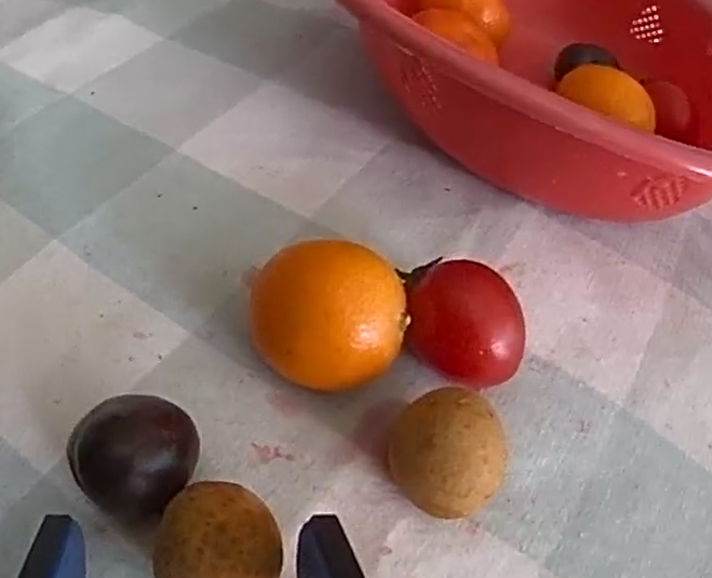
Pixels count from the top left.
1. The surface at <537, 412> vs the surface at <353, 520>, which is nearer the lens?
The surface at <353, 520>.
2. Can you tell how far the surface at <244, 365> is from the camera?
16.6 centimeters.
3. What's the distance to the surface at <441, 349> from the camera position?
15.7 centimeters.
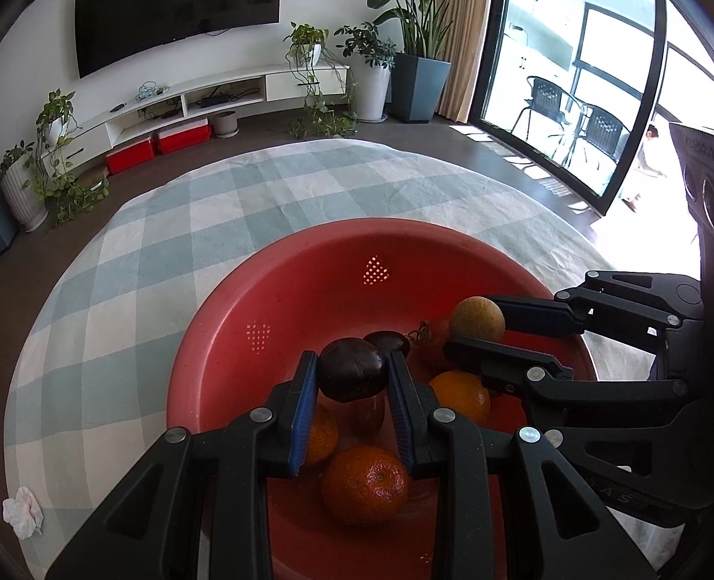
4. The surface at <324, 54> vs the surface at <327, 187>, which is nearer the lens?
The surface at <327, 187>.
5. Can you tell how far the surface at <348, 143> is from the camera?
37.2 centimeters.
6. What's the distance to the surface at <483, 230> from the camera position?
26.4 centimeters.
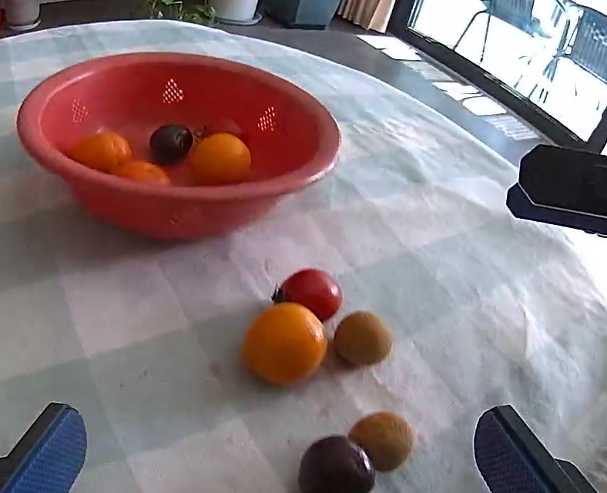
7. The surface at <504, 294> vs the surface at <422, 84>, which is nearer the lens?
The surface at <504, 294>.
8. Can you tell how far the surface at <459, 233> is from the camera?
34.9 centimeters.
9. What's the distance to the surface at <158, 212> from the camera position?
22.6 centimeters.
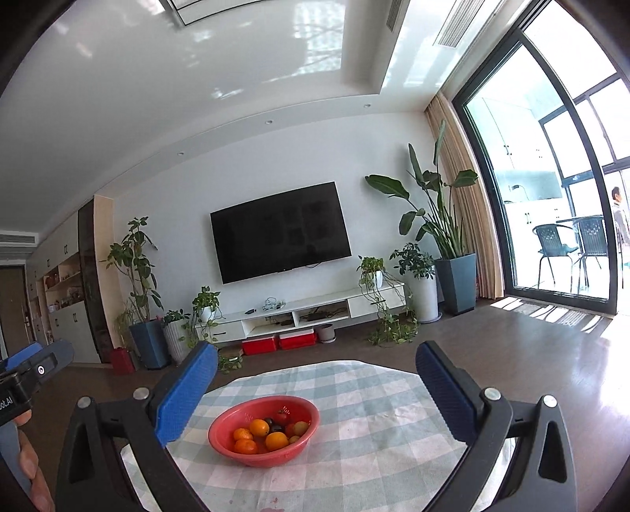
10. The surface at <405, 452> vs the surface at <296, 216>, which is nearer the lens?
The surface at <405, 452>.
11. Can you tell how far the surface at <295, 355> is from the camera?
210.3 centimeters.
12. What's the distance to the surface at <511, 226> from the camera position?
198.9 centimeters.
